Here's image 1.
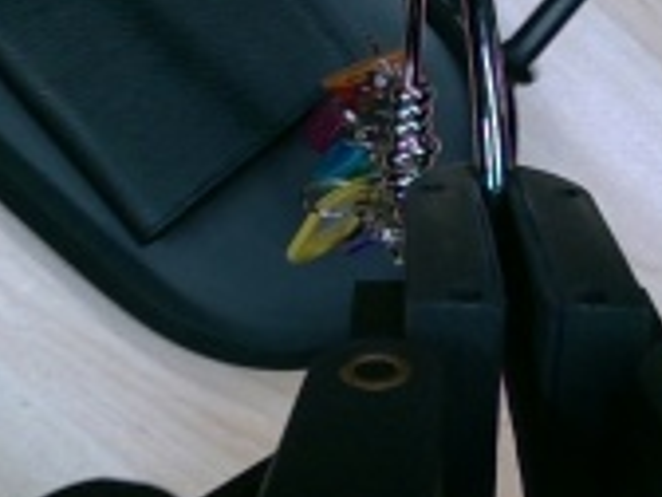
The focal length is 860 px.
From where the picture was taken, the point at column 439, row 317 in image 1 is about 8.0 centimetres away.
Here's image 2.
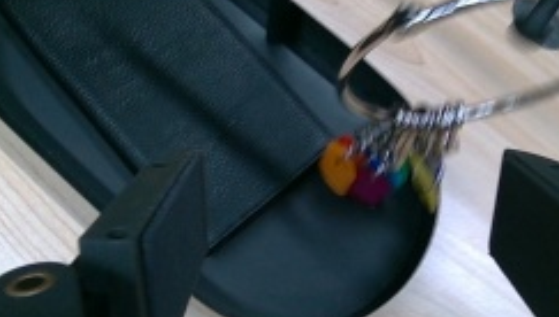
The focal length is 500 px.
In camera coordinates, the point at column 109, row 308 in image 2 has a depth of 7.2 centimetres.
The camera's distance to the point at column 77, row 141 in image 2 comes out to 28.5 centimetres.
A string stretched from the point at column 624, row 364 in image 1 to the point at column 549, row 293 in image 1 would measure 1.0 centimetres.
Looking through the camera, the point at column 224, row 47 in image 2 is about 28.8 centimetres away.
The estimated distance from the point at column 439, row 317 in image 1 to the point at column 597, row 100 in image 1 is 25.1 centimetres.
